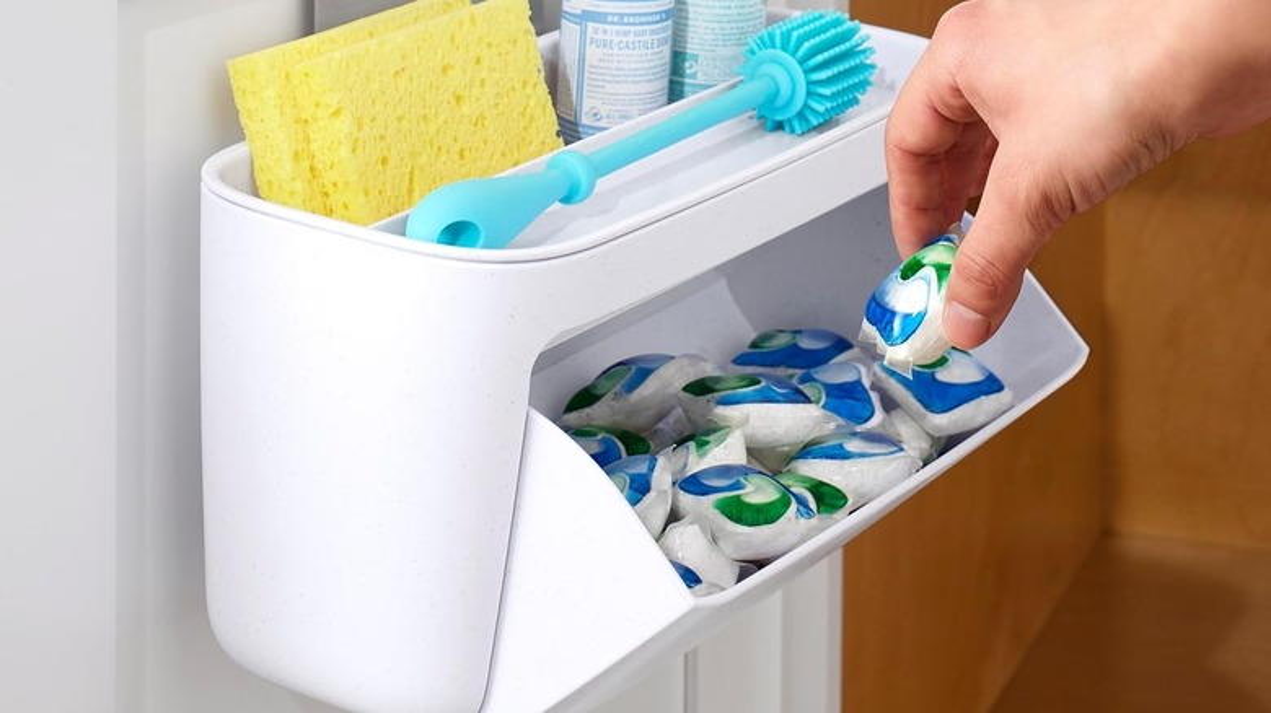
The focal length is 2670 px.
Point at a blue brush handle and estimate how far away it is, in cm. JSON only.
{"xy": [566, 174], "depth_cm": 94.4}
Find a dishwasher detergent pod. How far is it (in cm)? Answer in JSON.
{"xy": [755, 409], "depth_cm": 101.8}
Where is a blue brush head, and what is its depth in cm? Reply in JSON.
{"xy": [810, 69], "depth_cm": 103.9}
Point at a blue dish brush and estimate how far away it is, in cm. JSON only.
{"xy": [768, 85], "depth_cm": 103.5}
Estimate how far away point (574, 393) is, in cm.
106.7
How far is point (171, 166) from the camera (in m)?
0.92
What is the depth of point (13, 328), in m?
0.87
